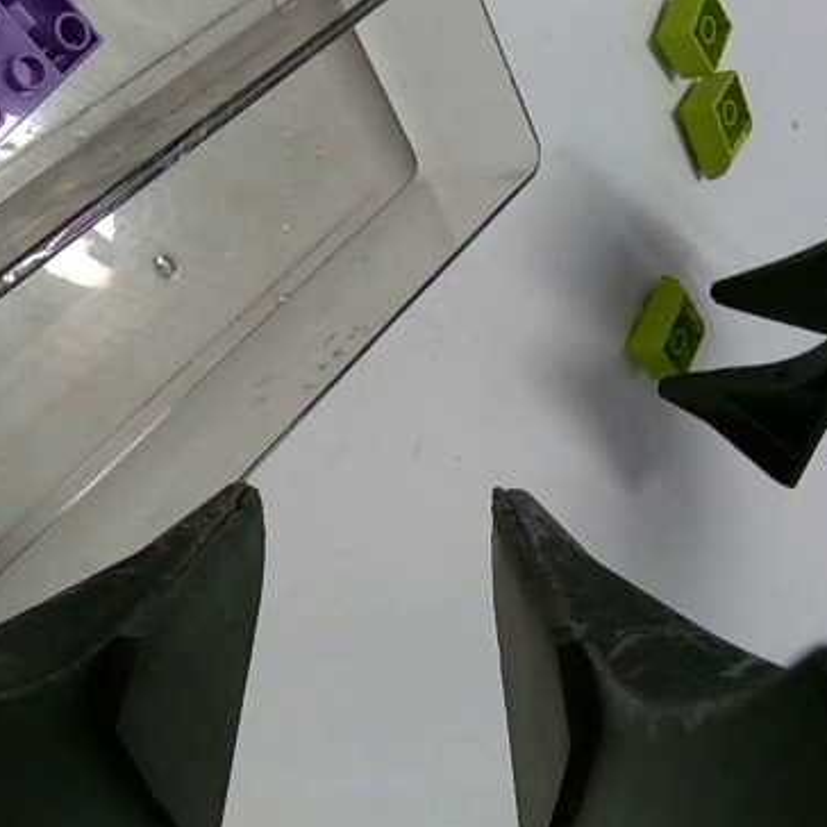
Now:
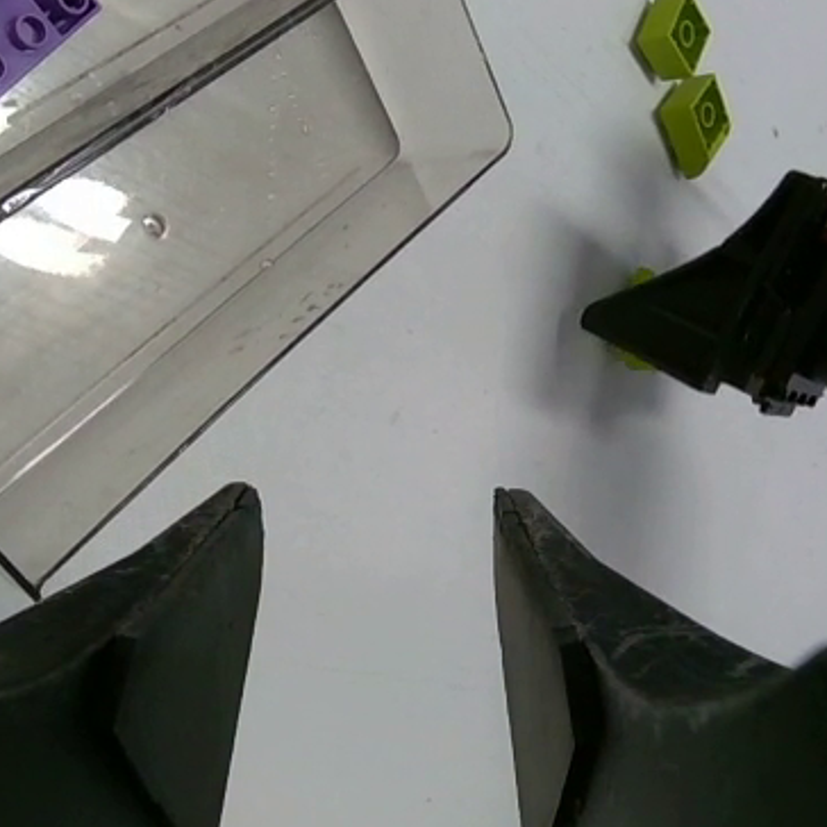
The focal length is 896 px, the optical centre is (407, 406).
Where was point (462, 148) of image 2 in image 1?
[486, 169]
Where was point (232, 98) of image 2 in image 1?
[243, 125]
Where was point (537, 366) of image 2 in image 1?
[560, 384]
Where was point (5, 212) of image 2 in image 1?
[13, 280]
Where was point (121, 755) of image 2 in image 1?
on the gripper
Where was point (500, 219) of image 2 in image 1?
[521, 233]
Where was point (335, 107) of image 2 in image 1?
[350, 128]
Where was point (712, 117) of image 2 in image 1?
[734, 115]
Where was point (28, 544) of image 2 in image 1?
hidden
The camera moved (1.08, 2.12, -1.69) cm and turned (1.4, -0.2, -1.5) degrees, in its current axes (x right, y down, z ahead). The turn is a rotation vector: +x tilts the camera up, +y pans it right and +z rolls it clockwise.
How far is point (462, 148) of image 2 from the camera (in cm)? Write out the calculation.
In image 1: (486, 169)
Lens distortion: small
Corrected for the turn = (486, 169) rotated by (-1.4, 0.2, 1.5) degrees = (495, 194)
Parallax in y = 194 - 148 = 46 px
Pixels from centre = 194 - 406 = -212 px
Depth = (focal length * move down - pixels from centre * move ahead) / parallax = (896 * 2.12 - (-212) * (-1.69)) / 46 = (1899.52 - 358.28) / 46 = 1541.24 / 46 = 33.5 cm
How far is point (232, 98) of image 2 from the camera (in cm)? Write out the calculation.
In image 1: (243, 125)
Lens distortion: small
Corrected for the turn = (243, 125) rotated by (-1.4, 0.2, 1.5) degrees = (254, 145)
Parallax in y = 145 - 98 = 47 px
Pixels from centre = 145 - 406 = -261 px
Depth = (focal length * move down - pixels from centre * move ahead) / parallax = (896 * 2.12 - (-261) * (-1.69)) / 47 = (1899.52 - 441.09) / 47 = 1458.43 / 47 = 31.0 cm
